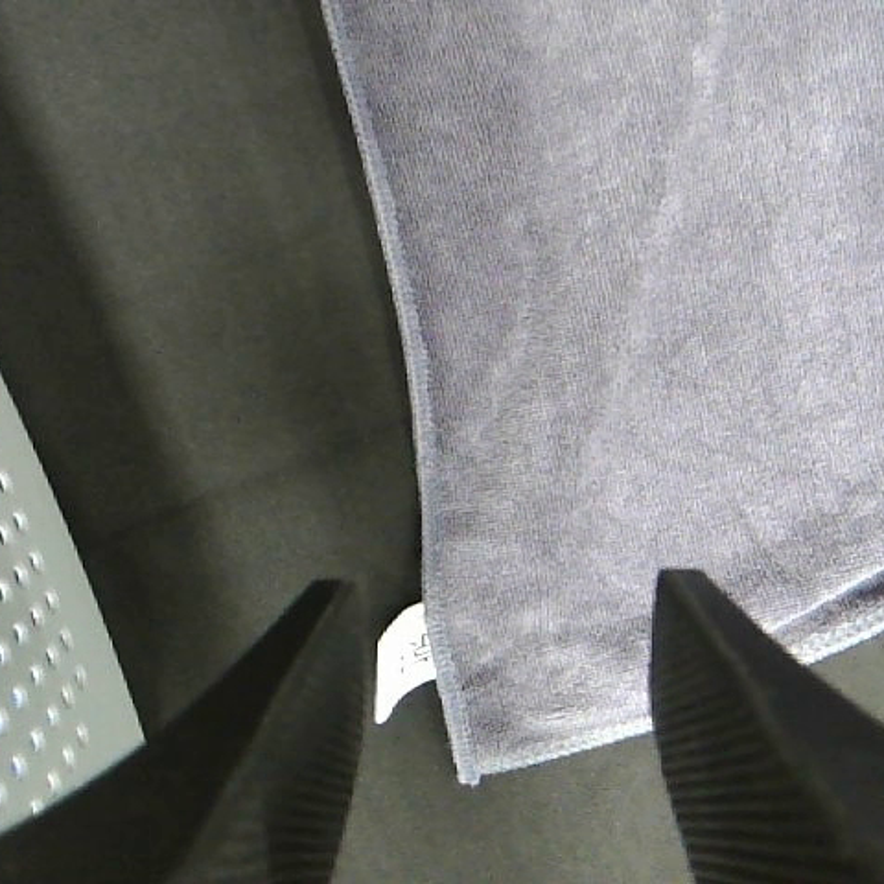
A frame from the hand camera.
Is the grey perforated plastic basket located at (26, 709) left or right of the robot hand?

The answer is left.

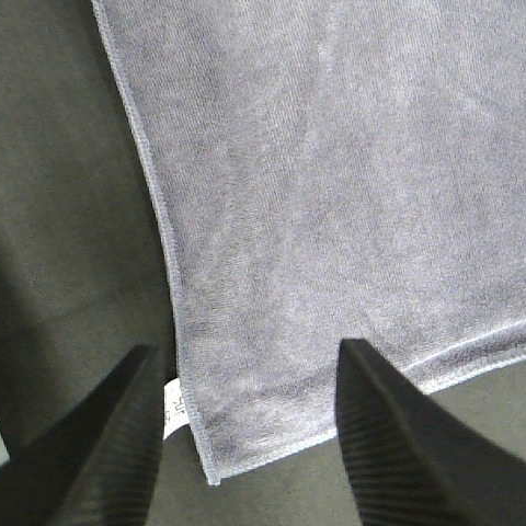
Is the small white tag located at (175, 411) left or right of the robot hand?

The answer is left.

